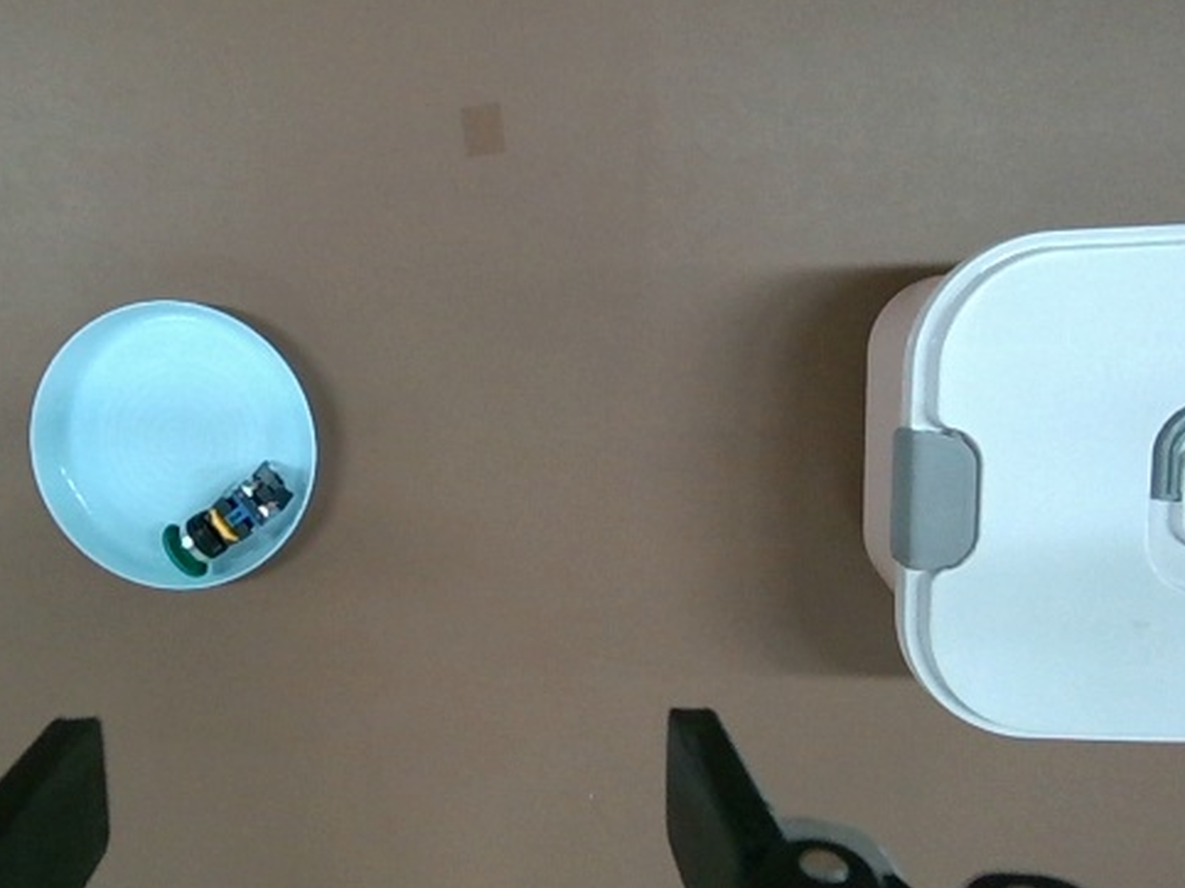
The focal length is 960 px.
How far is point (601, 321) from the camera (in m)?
0.586
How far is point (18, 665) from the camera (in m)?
0.643
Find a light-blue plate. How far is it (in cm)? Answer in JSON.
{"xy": [163, 399], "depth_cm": 61.1}
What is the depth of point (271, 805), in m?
0.641
